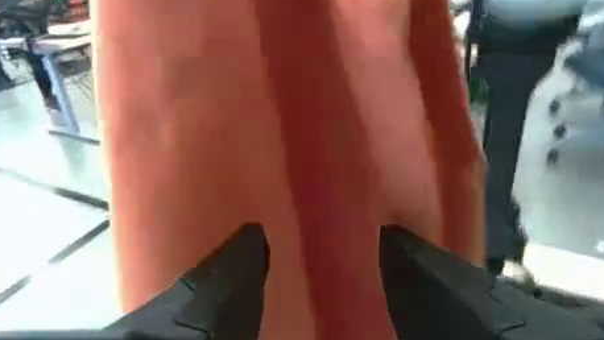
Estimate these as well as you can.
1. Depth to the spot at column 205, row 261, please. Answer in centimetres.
about 8.1 cm
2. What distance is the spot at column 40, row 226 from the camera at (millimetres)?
about 2279 mm
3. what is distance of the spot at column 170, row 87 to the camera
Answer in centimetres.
about 10.9 cm
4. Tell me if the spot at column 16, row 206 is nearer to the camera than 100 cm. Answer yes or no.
no
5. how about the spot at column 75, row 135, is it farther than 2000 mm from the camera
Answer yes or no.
yes
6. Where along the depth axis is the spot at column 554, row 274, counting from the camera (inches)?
about 28.0 in
